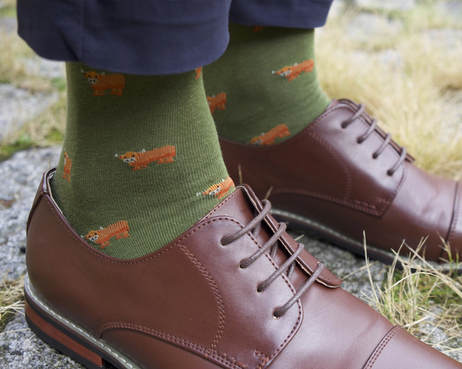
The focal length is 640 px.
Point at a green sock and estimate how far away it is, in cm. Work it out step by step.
Position in the image: (137, 159)
Endpoints: (137, 256), (138, 76)
Span in pixels = sqrt((138 - 137)**2 + (256 - 76)**2) = 180 px
True span ~ 11.5 cm
Depth = focal length * true span / span in pixels = 640 * 11.5 / 180 = 40.9 cm
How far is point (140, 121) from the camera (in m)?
0.393
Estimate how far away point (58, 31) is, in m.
0.335
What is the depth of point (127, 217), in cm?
41.4
